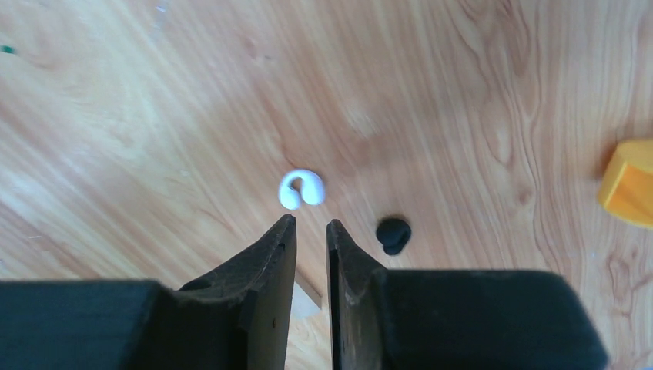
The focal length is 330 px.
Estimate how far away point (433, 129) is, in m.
0.180
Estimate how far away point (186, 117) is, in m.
0.176
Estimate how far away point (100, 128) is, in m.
0.180
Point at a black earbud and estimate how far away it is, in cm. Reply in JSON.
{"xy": [393, 229], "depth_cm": 21.0}
